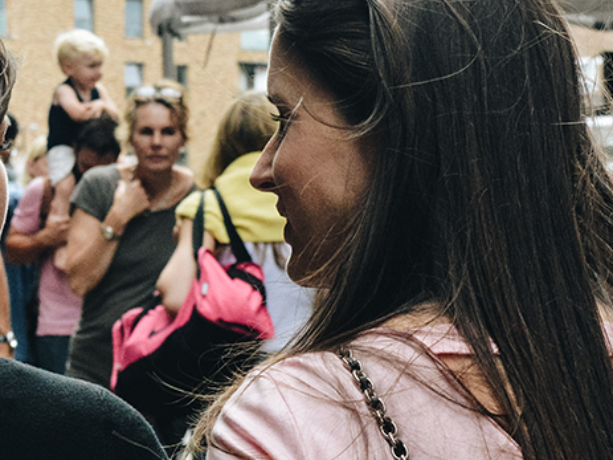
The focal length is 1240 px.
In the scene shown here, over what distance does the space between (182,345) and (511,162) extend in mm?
2588

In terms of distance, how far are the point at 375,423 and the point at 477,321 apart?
0.45 ft

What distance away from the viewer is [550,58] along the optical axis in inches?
46.0

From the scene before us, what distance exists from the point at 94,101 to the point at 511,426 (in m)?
5.61

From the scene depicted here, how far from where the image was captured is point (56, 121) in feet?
20.6

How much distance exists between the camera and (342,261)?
1177mm

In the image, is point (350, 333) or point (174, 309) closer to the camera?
point (350, 333)

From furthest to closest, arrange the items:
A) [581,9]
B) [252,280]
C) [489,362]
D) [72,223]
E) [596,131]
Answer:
1. [581,9]
2. [72,223]
3. [252,280]
4. [596,131]
5. [489,362]

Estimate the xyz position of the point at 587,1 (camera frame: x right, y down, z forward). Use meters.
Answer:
(1.28, -1.05, 5.93)

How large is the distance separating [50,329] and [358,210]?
4.26 metres

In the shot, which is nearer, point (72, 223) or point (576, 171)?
point (576, 171)

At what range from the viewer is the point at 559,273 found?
1121mm

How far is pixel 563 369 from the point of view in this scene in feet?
3.54

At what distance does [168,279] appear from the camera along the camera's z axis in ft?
12.6

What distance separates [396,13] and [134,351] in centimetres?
271

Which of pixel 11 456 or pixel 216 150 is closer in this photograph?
pixel 11 456

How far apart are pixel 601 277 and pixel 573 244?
0.06 metres

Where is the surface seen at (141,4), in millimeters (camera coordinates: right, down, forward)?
(-6792, -9242, 50758)

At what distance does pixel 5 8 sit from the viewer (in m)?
47.6

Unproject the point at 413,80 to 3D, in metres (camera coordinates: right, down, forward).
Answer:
(0.09, -0.13, 1.13)

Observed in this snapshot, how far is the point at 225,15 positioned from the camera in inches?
230

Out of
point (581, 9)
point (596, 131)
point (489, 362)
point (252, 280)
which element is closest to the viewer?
point (489, 362)

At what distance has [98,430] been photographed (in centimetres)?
115
